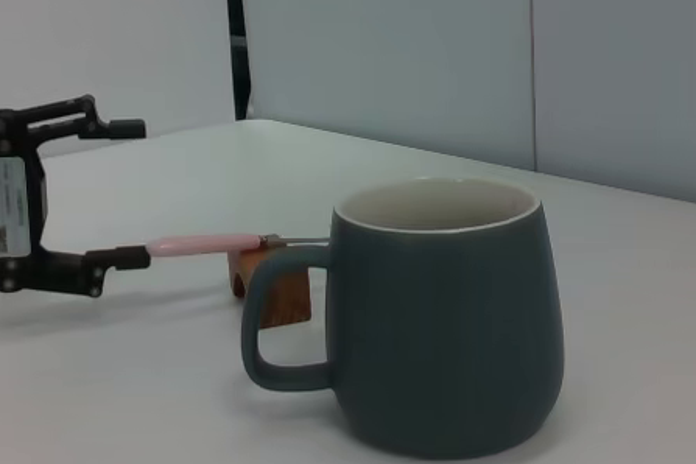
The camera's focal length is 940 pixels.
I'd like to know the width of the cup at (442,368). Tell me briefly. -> The real width of the cup at (442,368) is roughly 4.7 in.
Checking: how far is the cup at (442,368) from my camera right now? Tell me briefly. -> From where the picture was taken, the cup at (442,368) is about 13.3 in away.
